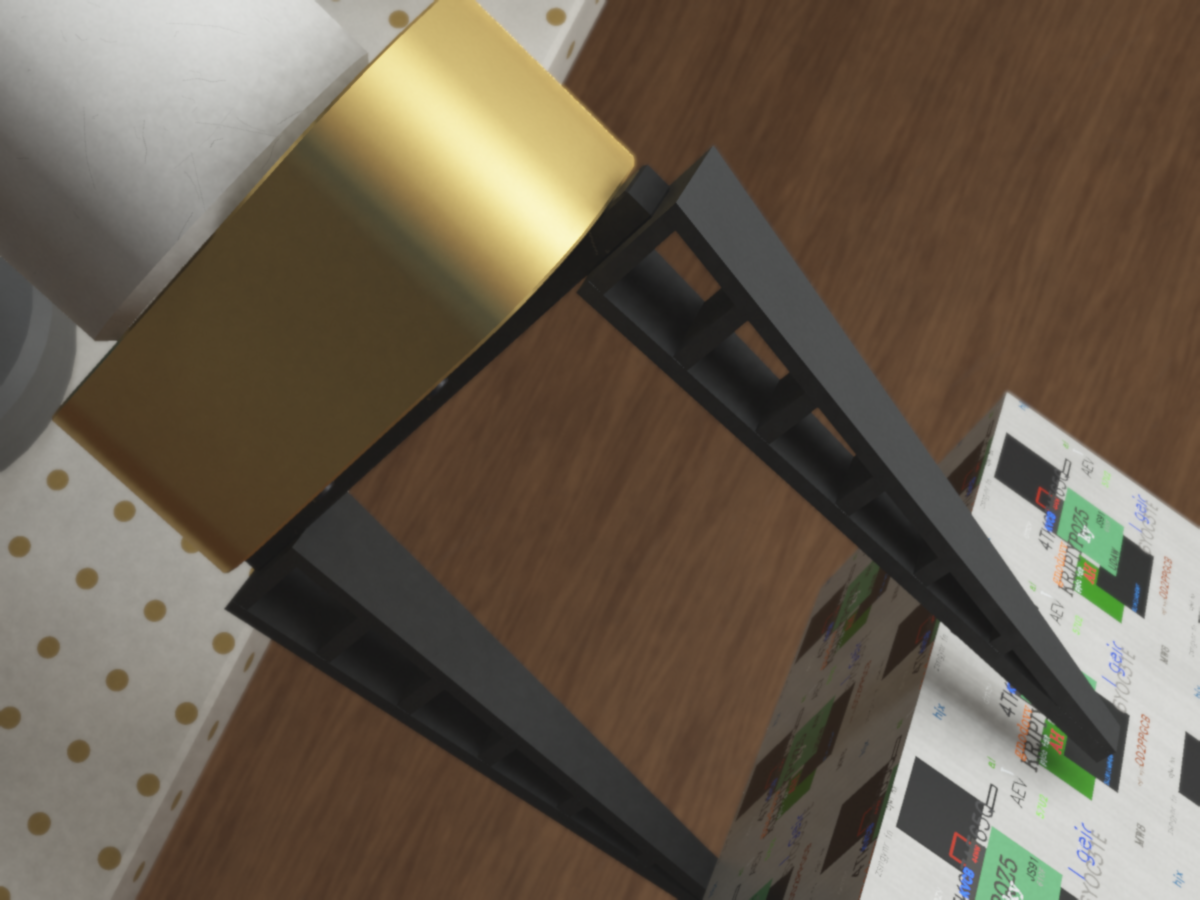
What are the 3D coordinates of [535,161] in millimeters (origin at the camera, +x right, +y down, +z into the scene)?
(-10, -45, 306)

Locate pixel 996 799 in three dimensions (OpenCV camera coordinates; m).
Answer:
(0.068, 0.060, 0.334)

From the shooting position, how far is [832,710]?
1.273 ft

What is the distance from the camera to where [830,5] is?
63.19 inches

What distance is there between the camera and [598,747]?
390mm

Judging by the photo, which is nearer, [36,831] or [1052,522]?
[1052,522]

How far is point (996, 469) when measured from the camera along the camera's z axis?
40.2cm

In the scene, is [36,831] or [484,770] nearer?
[484,770]

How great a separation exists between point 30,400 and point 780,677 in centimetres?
99.1

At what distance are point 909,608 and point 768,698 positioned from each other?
41.98 inches

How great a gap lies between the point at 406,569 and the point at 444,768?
106.1 cm

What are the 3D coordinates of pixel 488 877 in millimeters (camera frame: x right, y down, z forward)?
(-79, 304, 1397)

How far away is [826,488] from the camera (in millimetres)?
326

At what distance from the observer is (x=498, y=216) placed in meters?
0.300

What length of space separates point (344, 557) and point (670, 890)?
0.308ft

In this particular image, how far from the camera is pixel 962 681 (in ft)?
1.151

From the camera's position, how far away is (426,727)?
15.08 inches

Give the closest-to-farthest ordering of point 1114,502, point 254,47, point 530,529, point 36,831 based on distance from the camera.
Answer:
point 254,47 → point 1114,502 → point 36,831 → point 530,529

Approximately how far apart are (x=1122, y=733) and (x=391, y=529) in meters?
1.134

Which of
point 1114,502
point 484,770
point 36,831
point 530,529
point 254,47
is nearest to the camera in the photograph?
point 254,47

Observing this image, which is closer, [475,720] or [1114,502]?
[475,720]

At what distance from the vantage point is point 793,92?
1.581 m
